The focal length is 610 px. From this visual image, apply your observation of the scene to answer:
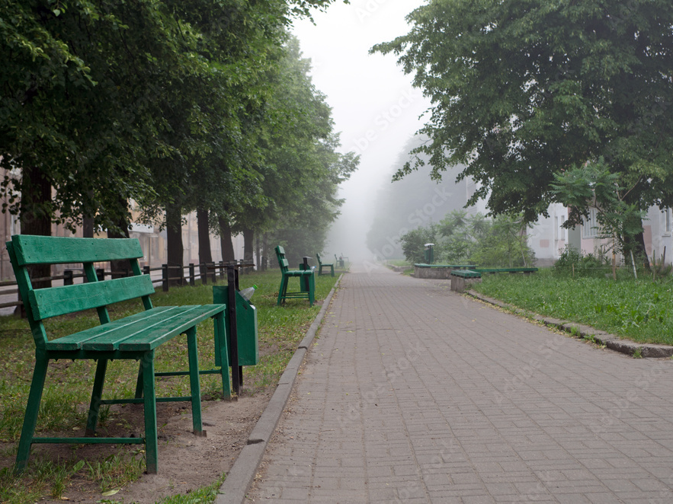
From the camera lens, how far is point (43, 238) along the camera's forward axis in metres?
3.29

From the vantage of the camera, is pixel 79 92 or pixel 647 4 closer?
pixel 79 92

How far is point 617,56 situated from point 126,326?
2095cm

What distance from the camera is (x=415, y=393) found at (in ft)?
18.2

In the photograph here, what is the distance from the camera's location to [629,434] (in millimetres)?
4213

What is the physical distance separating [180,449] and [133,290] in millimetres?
1254

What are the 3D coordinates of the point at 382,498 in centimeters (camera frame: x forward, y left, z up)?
(319, -24, -129)

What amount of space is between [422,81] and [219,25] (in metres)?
13.3

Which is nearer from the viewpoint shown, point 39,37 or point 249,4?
point 39,37

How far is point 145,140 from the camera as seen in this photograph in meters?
10.9

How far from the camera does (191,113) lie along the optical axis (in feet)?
38.8

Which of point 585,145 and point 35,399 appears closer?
point 35,399

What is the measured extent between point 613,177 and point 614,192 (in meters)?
0.56

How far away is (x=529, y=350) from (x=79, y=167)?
7.13 meters

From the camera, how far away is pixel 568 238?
41606 mm

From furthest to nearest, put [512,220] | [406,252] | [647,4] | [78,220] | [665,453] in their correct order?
[406,252], [512,220], [647,4], [78,220], [665,453]

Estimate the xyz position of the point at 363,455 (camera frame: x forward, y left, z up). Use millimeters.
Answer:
(3889, -174, -1297)

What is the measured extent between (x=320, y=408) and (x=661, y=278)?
1558 centimetres

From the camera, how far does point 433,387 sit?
5752mm

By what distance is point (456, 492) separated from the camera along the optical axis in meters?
3.25

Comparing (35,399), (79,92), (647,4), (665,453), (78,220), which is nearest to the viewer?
(35,399)

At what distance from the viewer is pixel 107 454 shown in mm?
3626

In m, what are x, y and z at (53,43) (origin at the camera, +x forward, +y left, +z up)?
(7.51, 3.52, 2.59)
